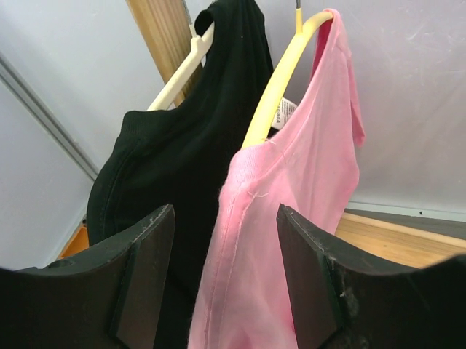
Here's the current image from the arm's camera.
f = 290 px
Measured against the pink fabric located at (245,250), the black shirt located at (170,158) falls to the left in the image.
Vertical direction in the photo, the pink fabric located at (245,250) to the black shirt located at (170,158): up.
